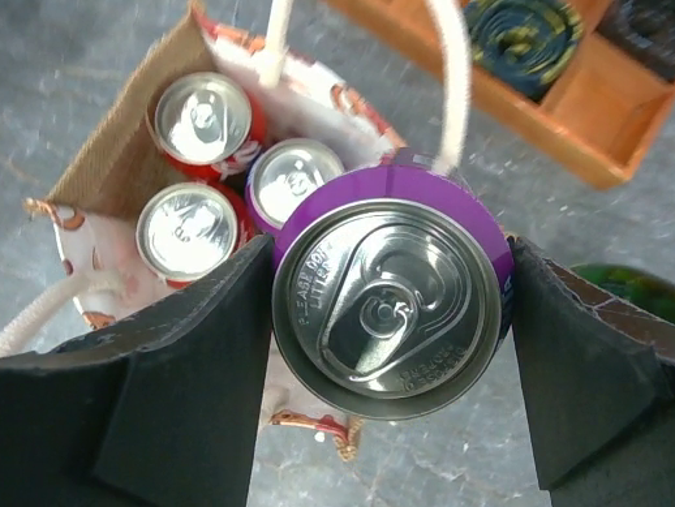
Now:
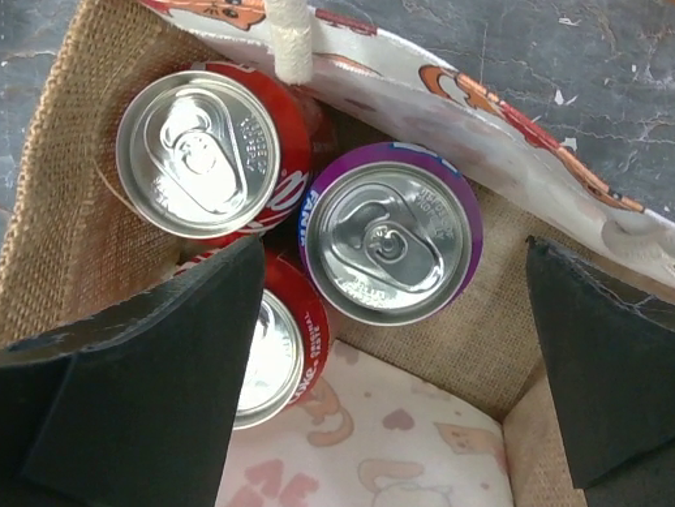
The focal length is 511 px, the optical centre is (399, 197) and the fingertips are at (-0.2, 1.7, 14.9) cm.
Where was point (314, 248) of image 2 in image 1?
[256, 185]
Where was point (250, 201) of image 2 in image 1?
[225, 150]
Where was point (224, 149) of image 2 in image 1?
[219, 119]
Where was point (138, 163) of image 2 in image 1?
[166, 117]
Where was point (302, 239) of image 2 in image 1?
[250, 179]
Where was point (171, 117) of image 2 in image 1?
[193, 97]
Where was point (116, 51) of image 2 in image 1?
[181, 54]
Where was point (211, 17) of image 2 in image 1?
[236, 45]
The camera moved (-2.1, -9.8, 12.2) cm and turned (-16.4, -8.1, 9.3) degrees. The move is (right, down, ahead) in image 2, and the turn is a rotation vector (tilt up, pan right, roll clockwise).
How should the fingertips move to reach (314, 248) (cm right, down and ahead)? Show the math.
Same point in image 1: (256, 185)
Lens distortion: small
Corrected for the turn = (256, 185) rotated by (16.4, 8.1, -9.3) degrees = (315, 55)
Shift in y = 55 − 248 = -193 px
Pixels from centre = 55 − 197 = -142 px
Depth = (focal length × move down − pixels from centre × move ahead) ÷ shift = (511 × (-9.8) − (-142) × 12.2) ÷ (-193) = (-5007.8 − (-1732.4)) ÷ (-193) = -3275.4 ÷ (-193) = 17.0 cm
Right of the camera = (x − centre x) × depth ÷ focal length = (314 − 399) × 17.0 ÷ 511 = -2.8 cm
Down from the camera = (y − centre y) × depth ÷ focal length = (248 − 197) × 17.0 ÷ 511 = 1.7 cm
Offset = (right, down, depth) − fingertips = (-2.8, 1.7, 17.0) − (-0.2, 1.7, 14.9) = (-2.6, 0.0, 2.1) cm
Between the fingers? maybe
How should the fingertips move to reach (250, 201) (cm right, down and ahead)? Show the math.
Same point in image 1: (225, 150)
Lens distortion: small
Corrected for the turn = (225, 150) rotated by (16.4, 8.1, -9.3) degrees = (277, 24)
Shift in y = 24 − 201 = -177 px
Pixels from centre = 24 − 197 = -173 px
Depth = (focal length × move down − pixels from centre × move ahead) ÷ shift = (511 × (-9.8) − (-173) × 12.2) ÷ (-177) = (-5007.8 − (-2110.6)) ÷ (-177) = -2897.2 ÷ (-177) = 16.4 cm
Right of the camera = (x − centre x) × depth ÷ focal length = (250 − 399) × 16.4 ÷ 511 = -4.8 cm
Down from the camera = (y − centre y) × depth ÷ focal length = (201 − 197) × 16.4 ÷ 511 = 0.1 cm
Offset = (right, down, depth) − fingertips = (-4.8, 0.1, 16.4) − (-0.2, 1.7, 14.9) = (-4.6, -1.6, 1.5) cm
Between the fingers? no
